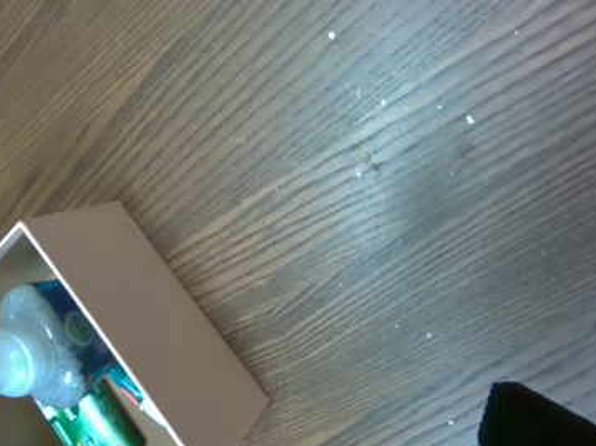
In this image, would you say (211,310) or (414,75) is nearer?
(414,75)

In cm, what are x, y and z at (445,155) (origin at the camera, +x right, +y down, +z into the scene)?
(8.5, -4.0, 33.0)

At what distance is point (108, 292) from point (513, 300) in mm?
239

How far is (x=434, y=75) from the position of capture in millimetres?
325

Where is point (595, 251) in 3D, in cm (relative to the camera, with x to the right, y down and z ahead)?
(15.9, 1.5, 31.8)

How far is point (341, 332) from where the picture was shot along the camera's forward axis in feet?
1.19

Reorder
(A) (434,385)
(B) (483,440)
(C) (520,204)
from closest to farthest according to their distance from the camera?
(B) (483,440) → (C) (520,204) → (A) (434,385)

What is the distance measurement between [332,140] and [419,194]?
6.2cm

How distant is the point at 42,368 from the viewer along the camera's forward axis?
0.29 m

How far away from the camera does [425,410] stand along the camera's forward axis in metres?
0.36

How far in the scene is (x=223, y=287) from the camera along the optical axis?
1.257 ft

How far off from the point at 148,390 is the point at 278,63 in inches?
8.50

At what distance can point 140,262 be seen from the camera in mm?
366

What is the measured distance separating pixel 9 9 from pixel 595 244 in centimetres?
44.0

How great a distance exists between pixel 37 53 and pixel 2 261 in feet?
0.57

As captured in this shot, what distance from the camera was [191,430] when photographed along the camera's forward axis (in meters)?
0.30

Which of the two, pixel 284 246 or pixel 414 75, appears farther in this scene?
pixel 284 246

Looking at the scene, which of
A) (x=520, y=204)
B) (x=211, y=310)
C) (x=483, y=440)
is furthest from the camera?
(x=211, y=310)

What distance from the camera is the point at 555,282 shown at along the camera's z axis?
32.5 centimetres

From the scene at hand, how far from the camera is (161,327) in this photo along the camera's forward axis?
1.113 feet

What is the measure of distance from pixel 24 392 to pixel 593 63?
36.0cm

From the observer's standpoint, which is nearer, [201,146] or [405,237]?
[405,237]

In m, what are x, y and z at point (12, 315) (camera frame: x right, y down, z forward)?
(-0.171, 0.056, 0.303)
